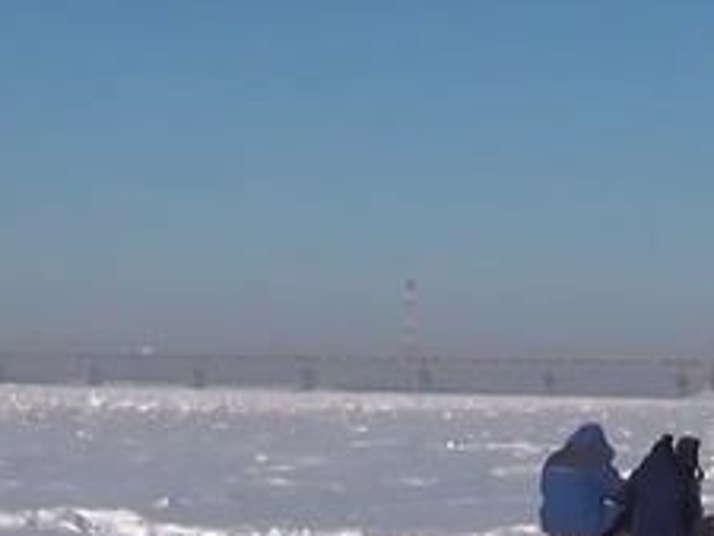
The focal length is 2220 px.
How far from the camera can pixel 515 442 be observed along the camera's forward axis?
129ft

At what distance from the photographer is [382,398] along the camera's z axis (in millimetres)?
68013

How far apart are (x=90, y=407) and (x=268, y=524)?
33.5 m

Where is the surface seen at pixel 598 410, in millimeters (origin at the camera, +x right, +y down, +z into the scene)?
(6469, 3832, 59853)

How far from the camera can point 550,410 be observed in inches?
2347

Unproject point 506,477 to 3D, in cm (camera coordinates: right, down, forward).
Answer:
(193, 271, 2885)

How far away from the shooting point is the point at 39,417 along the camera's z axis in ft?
153

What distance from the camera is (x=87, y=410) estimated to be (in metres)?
51.4

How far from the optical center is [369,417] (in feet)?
168

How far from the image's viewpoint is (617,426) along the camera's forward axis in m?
47.9

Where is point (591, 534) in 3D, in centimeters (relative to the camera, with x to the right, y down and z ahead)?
(177, 201, 1685)

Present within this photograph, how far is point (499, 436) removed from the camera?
41.8 meters

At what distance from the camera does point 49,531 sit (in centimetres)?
1975
